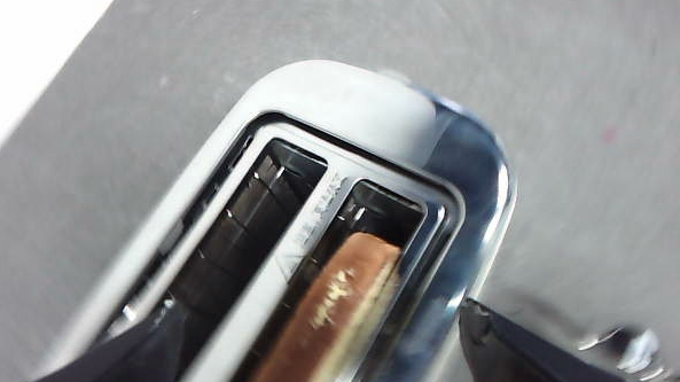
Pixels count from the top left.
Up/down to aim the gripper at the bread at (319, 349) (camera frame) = Down.
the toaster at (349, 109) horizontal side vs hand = Right.
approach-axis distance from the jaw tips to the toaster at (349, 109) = 15 cm.
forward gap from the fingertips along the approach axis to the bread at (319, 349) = 3 cm.
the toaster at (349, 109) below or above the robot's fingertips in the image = Above.
